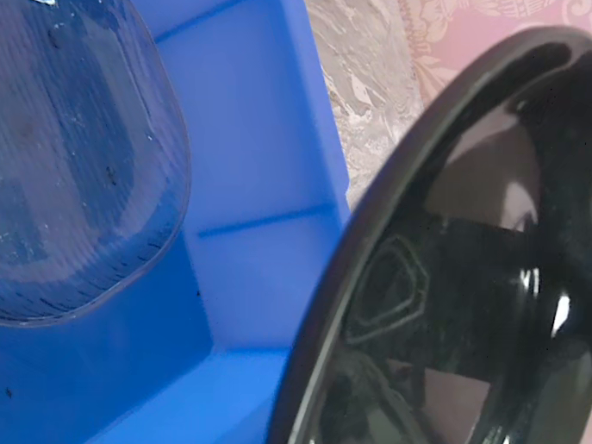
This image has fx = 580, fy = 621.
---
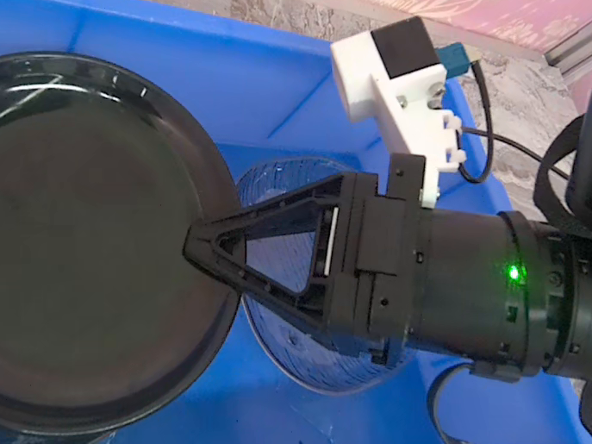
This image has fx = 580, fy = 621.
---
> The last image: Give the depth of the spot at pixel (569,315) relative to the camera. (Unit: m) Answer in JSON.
{"value_m": 0.215}
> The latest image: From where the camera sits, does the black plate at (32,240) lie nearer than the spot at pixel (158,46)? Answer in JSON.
{"value": true}
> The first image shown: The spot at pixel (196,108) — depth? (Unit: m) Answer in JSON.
{"value_m": 0.283}
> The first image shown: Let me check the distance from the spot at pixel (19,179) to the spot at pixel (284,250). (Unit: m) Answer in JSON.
{"value_m": 0.120}
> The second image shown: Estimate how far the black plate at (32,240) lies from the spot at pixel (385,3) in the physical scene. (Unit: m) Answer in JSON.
{"value_m": 0.462}
